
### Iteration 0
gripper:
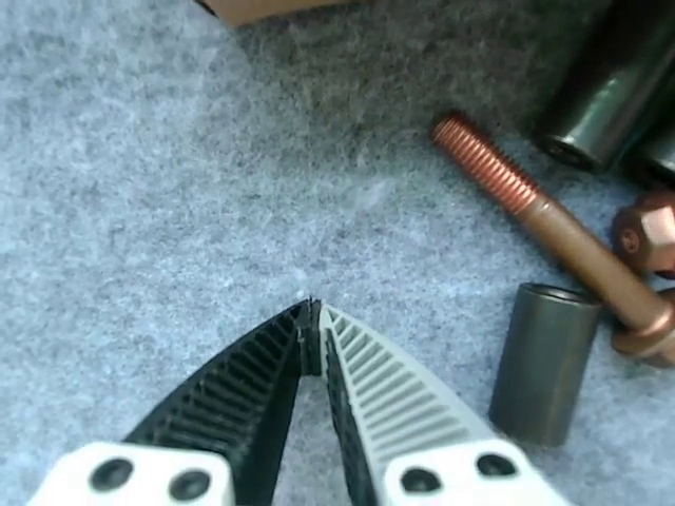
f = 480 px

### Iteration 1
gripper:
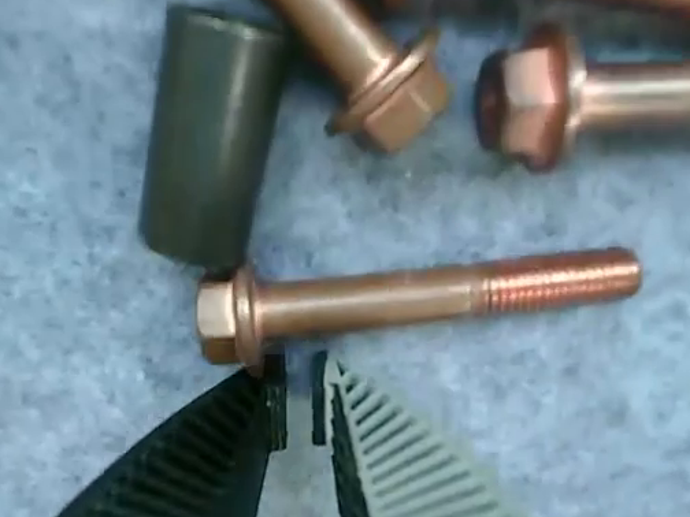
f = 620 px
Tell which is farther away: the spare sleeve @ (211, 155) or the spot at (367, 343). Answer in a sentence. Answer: When the spare sleeve @ (211, 155) and the spot at (367, 343) are compared by camera distance, the farther is the spot at (367, 343).
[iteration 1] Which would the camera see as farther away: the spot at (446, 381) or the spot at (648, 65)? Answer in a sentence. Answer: Comparing the spot at (648, 65) and the spot at (446, 381), the more distant object is the spot at (446, 381).
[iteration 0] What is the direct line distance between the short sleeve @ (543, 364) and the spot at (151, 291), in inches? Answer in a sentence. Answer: The 3D distance between the short sleeve @ (543, 364) and the spot at (151, 291) comes to 4.6 inches.
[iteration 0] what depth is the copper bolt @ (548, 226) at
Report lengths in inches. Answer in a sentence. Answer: Looking through the camera, the copper bolt @ (548, 226) is about 5.1 inches away.
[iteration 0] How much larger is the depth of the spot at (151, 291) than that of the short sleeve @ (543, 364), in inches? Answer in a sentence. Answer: Relative to the short sleeve @ (543, 364), the spot at (151, 291) is further back by 0.8 inches.
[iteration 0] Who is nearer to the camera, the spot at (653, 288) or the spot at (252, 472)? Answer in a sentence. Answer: Between the spot at (653, 288) and the spot at (252, 472), the one closer to the camera is the spot at (252, 472).
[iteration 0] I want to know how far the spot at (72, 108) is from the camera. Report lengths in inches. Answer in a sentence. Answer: Relative to the camera, the spot at (72, 108) sits at a depth of 5.8 inches.
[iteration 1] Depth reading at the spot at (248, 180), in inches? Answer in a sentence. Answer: Seen from the camera, the spot at (248, 180) lies at a depth of 4.1 inches.
